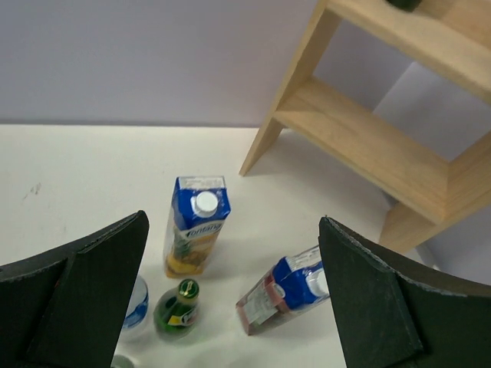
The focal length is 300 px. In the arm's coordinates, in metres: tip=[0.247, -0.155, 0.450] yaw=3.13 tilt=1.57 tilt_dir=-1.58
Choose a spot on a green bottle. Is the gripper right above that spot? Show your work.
Green bottle: pixel (176, 310)
Where the gripper would land: (153, 361)
Offset right in the image ≈ 0.011 m
Offset up in the image ≈ 0.042 m
Image right, in the arm's axes = (cos(yaw), sin(yaw)) = (cos(3.13), sin(3.13)) = (-1.000, 0.012)
Image up, in the arm's axes = (-sin(yaw), cos(yaw)) = (-0.012, -1.000)
Move = offset right · image right + offset up · image up = 0.011 · (-1.000, 0.012) + 0.042 · (-0.012, -1.000) = (-0.012, -0.042) m
New position = tip + move = (0.247, -0.155) + (-0.012, -0.042) = (0.235, -0.197) m
Length of the move = √((-0.012)² + (-0.042)²) = 0.044 m
Lined up (within 0.02 m)? 0.044 ≥ 0.02, so no
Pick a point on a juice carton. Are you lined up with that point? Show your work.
Juice carton: pixel (200, 208)
Where the gripper would land: (153, 361)
Offset right in the image ≈ 0.010 m
Offset up in the image ≈ 0.137 m
Image right, in the arm's axes = (cos(yaw), sin(yaw)) = (cos(3.13), sin(3.13)) = (-1.000, 0.012)
Image up, in the arm's axes = (-sin(yaw), cos(yaw)) = (-0.012, -1.000)
Move = offset right · image right + offset up · image up = 0.010 · (-1.000, 0.012) + 0.137 · (-0.012, -1.000) = (-0.012, -0.137) m
New position = tip + move = (0.247, -0.155) + (-0.012, -0.137) = (0.235, -0.292) m
Length of the move = √((-0.012)² + (-0.137)²) = 0.138 m
Lined up (within 0.02 m)? 0.138 ≥ 0.02, so no
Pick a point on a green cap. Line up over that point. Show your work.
Green cap: pixel (188, 287)
Where the gripper would land: (153, 361)
Offset right in the image ≈ 0.015 m
Offset up in the image ≈ 0.054 m
Image right, in the arm's axes = (cos(yaw), sin(yaw)) = (cos(3.13), sin(3.13)) = (-1.000, 0.012)
Image up, in the arm's axes = (-sin(yaw), cos(yaw)) = (-0.012, -1.000)
Move = offset right · image right + offset up · image up = 0.015 · (-1.000, 0.012) + 0.054 · (-0.012, -1.000) = (-0.016, -0.054) m
New position = tip + move = (0.247, -0.155) + (-0.016, -0.054) = (0.231, -0.209) m
Length of the move = √((-0.016)² + (-0.054)²) = 0.056 m
Already lined up (within 0.02 m)? 0.056 ≥ 0.02, so no
